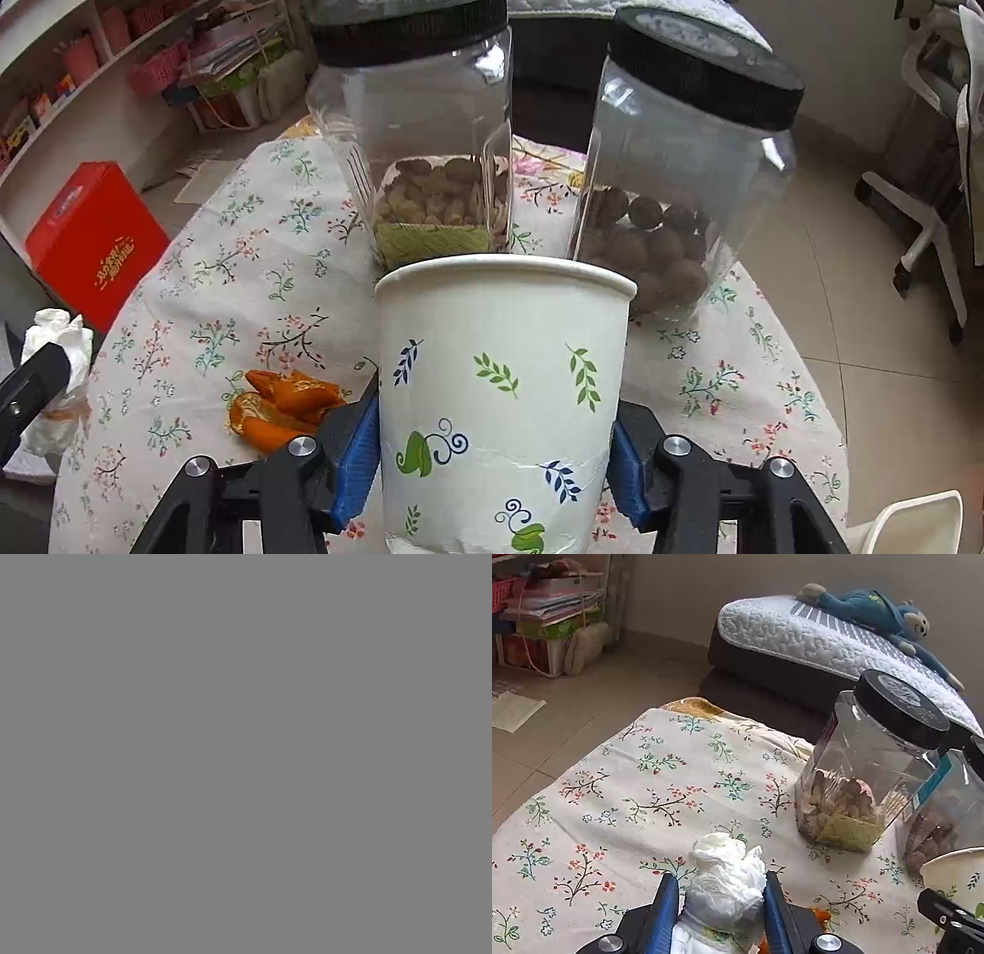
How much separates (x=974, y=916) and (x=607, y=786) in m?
0.332

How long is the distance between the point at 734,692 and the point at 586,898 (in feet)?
1.546

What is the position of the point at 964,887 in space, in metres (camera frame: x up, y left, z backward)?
(-0.077, -0.147, -0.153)

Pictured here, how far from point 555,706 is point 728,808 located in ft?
2.483

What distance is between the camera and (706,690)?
620 mm

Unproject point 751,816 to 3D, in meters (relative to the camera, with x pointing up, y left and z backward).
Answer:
(-0.061, -0.014, -0.316)

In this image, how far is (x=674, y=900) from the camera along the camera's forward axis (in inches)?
3.92

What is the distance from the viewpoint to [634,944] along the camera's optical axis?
0.070 metres

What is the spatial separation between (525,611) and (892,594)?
3.799 ft

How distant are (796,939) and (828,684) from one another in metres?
0.513

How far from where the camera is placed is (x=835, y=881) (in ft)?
0.906

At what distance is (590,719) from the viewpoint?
2.674ft

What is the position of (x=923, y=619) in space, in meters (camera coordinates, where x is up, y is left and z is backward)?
(0.391, -0.509, -0.723)

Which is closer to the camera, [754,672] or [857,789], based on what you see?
[857,789]

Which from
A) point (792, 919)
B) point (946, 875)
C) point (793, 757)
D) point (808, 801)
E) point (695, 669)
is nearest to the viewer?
point (792, 919)

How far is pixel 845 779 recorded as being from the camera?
271 millimetres

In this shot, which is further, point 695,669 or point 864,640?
point 695,669

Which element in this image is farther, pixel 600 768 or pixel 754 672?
pixel 754 672

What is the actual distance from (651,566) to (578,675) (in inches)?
19.44

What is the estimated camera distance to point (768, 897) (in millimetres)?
99

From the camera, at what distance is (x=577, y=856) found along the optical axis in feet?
0.768

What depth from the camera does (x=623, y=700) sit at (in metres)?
0.921

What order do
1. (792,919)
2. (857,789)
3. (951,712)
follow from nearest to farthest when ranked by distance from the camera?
(792,919), (857,789), (951,712)
